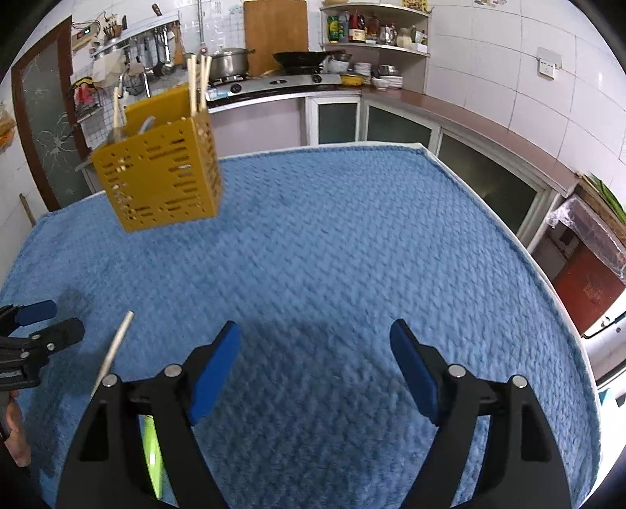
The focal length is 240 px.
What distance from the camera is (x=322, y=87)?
1.04m

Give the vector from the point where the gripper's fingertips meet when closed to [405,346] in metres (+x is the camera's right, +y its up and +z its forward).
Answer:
(0.038, -0.001, -0.037)

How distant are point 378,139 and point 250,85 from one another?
0.71m

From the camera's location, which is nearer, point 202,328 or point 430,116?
point 202,328

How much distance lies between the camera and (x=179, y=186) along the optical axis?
0.24m

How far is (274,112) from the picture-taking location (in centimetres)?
102.5

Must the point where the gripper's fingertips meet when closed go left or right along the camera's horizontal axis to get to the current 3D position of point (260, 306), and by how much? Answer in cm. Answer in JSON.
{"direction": "left", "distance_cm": 4.5}

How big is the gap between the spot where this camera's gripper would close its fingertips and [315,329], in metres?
0.06

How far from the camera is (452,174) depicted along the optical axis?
0.38 metres

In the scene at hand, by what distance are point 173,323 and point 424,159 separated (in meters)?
0.48

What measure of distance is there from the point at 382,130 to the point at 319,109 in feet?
1.12

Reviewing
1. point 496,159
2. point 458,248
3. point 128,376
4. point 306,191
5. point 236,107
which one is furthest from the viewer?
point 236,107

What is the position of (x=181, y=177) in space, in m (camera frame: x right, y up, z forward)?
(-0.152, 0.091, 0.236)

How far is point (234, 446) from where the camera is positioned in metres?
0.12

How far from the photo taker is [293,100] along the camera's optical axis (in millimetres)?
1016

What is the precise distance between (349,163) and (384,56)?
5.838 ft

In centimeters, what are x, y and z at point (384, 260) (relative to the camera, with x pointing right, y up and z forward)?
(7.0, -0.3, 23.0)

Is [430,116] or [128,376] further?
[430,116]

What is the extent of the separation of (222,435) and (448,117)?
107.2 centimetres

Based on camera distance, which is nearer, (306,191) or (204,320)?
(204,320)

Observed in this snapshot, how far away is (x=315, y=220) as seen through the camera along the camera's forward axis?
0.27 metres

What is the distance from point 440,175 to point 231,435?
1.478 ft

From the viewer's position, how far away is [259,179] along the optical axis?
0.34 metres

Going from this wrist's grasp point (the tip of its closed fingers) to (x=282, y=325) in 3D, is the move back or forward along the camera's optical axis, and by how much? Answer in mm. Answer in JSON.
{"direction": "forward", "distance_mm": 54}

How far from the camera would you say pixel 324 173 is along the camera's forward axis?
352mm

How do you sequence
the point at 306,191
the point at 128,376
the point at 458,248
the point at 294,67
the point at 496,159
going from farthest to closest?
the point at 294,67
the point at 496,159
the point at 306,191
the point at 458,248
the point at 128,376

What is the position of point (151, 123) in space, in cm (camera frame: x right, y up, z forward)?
(-17.9, 14.8, 19.1)
